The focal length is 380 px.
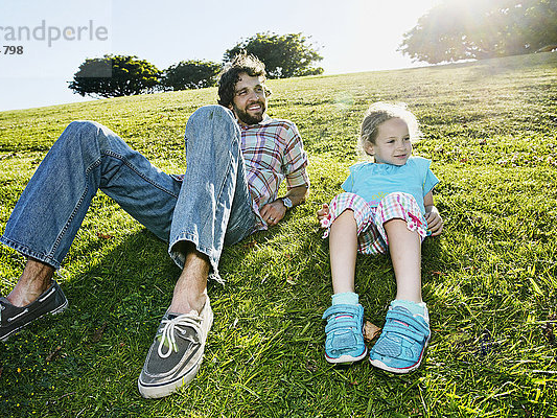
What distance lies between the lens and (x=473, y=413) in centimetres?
170

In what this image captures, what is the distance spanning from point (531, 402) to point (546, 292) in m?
0.97

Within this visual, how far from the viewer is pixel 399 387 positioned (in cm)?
186

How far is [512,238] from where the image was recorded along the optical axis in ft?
10.4

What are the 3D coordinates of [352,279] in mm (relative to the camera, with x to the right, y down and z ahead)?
(444, 423, 2282)

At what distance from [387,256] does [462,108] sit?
10.1 metres

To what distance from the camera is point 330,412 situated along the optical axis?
69.3 inches

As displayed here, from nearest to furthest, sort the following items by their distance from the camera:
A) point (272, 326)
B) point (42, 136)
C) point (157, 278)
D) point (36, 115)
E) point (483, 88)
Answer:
1. point (272, 326)
2. point (157, 278)
3. point (42, 136)
4. point (483, 88)
5. point (36, 115)

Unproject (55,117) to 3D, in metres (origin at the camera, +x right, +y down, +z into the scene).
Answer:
(-10.62, -4.36, 17.73)

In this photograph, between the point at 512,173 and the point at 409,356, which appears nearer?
the point at 409,356

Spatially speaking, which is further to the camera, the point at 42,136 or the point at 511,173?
the point at 42,136

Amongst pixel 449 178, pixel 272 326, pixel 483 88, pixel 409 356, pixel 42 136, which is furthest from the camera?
pixel 483 88

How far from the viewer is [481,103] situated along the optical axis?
11814mm

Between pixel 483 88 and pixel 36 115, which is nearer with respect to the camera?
pixel 483 88

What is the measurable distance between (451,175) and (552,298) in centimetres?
299

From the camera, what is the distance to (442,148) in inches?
279

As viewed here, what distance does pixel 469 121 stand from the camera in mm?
9471

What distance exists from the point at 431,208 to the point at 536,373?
1376mm

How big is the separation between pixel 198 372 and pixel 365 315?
3.53 ft

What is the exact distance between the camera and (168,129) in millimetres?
11120

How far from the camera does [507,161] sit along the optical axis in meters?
5.82

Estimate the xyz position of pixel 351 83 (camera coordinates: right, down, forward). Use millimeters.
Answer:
(4170, -7200, 21758)

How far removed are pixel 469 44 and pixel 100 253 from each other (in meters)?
44.3
